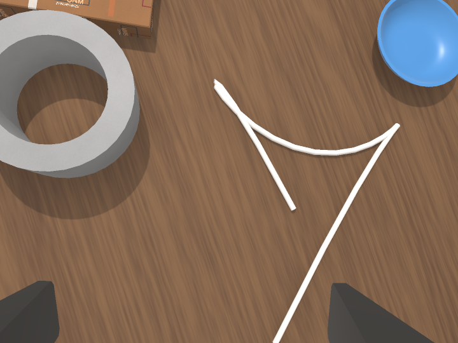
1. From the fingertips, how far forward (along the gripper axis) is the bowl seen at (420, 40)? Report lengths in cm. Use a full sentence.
The approach depth from the fingertips to the bowl seen at (420, 40) is about 28.2 centimeters.
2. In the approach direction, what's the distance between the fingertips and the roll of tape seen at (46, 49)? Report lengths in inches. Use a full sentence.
Along where the gripper points, the separation between its tips and the roll of tape seen at (46, 49) is 7.4 inches.
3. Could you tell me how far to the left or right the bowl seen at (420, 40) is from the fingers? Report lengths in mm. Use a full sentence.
With respect to the gripper tips, the lateral displacement of the bowl seen at (420, 40) is 194 millimeters right.
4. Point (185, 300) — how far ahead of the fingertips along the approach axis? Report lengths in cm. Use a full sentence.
Moving straight along its axis, the tool tip reaches the level of point (185, 300) after 16.4 centimeters.
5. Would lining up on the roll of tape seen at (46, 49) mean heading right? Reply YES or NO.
NO.
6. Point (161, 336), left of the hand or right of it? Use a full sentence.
To grasp point (161, 336), the jaws have to slide left.
